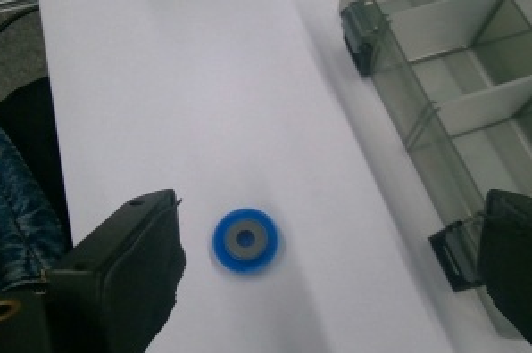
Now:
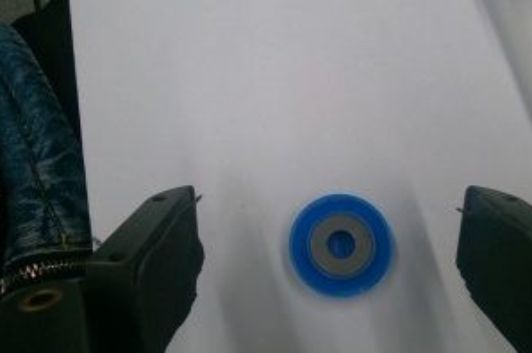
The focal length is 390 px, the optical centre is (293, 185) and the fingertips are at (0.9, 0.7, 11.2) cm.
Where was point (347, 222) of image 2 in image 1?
[249, 224]
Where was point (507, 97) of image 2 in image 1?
[348, 141]
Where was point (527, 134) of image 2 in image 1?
[361, 164]
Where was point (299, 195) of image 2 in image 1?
[218, 210]
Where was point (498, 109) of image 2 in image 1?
[343, 150]
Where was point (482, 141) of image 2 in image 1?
[334, 171]
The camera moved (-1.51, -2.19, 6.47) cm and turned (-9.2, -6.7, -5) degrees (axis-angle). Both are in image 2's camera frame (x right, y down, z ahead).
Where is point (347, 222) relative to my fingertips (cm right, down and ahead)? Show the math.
Match in image 1: (249, 224)
Lens distortion: small
With the camera's turn undone = (249, 224) rotated by (9.2, 6.7, 5) degrees = (294, 159)
Shift in y = 159 - 222 = -63 px
Pixels from centre = 159 - 185 = -26 px
Depth = (focal length · move down - pixels from centre · move ahead) / shift = (390 · (-2.19) - (-26) · 6.47) / (-63) = (-854.1 - (-168.22)) / (-63) = -685.88 / (-63) = 10.9 cm
Right of the camera = (x - centre x) · depth / focal length = (347 - 293) · 10.9 / 390 = 1.5 cm
Down from the camera = (y - centre y) · depth / focal length = (222 - 185) · 10.9 / 390 = 1.0 cm
From the fingertips = (right, down, depth) - fingertips = (1.5, 1.0, 10.9) - (0.9, 0.7, 11.2) = (0.6, 0.3, -0.3) cm
Would the fingertips close on that exact spot? yes
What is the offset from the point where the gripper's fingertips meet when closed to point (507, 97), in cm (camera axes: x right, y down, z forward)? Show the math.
Match in image 1: (348, 141)
Lens distortion: small
With the camera's turn undone = (348, 141) rotated by (9.2, 6.7, 5) degrees = (405, 81)
Shift in x = 405 - 507 = -102 px
Pixels from centre = 405 - 293 = 112 px
Depth = (focal length · move right - pixels from centre · move ahead) / shift = (390 · (-1.51) - 112 · 6.47) / (-102) = (-588.9 - 724.64) / (-102) = -1313.54 / (-102) = 12.9 cm
Right of the camera = (x - centre x) · depth / focal length = (507 - 293) · 12.9 / 390 = 7.1 cm
Down from the camera = (y - centre y) · depth / focal length = (97 - 185) · 12.9 / 390 = -2.9 cm
From the fingertips = (right, down, depth) - fingertips = (7.1, -2.9, 12.9) - (0.9, 0.7, 11.2) = (6.2, -3.6, 1.7) cm
Would the fingertips close on that exact spot? no
